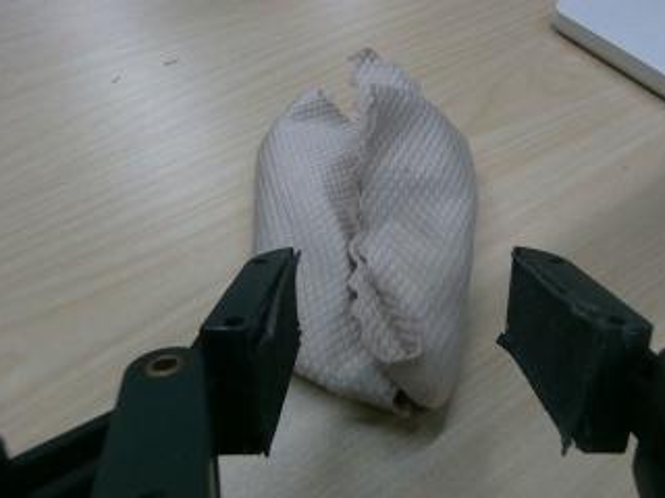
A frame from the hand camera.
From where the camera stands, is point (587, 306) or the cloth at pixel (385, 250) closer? point (587, 306)
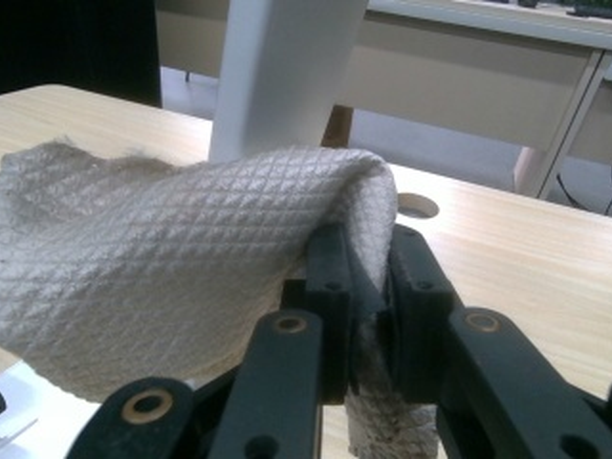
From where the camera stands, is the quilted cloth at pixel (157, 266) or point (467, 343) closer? point (467, 343)
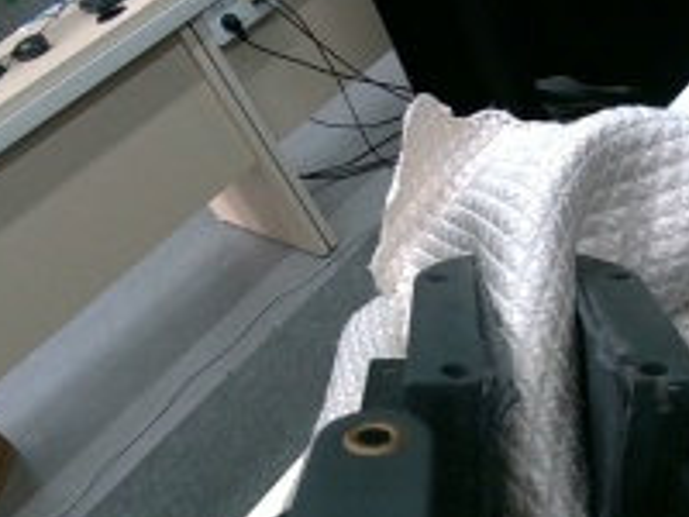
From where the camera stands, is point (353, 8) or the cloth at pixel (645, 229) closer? the cloth at pixel (645, 229)
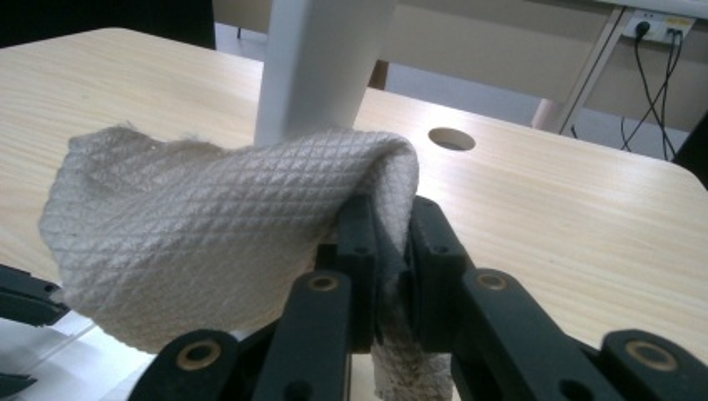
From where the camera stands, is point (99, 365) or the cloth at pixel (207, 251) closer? the cloth at pixel (207, 251)
